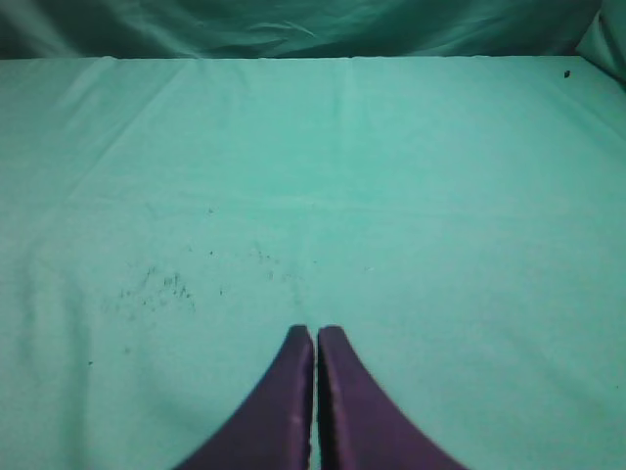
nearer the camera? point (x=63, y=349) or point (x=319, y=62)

Point (x=63, y=349)

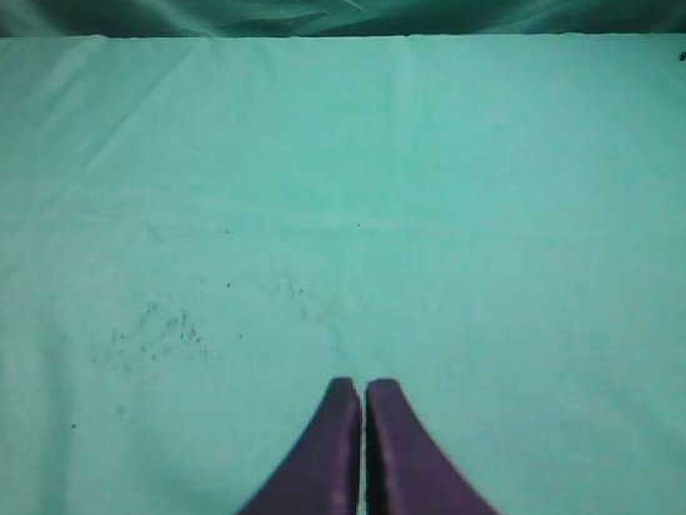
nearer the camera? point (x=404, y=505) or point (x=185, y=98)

Point (x=404, y=505)

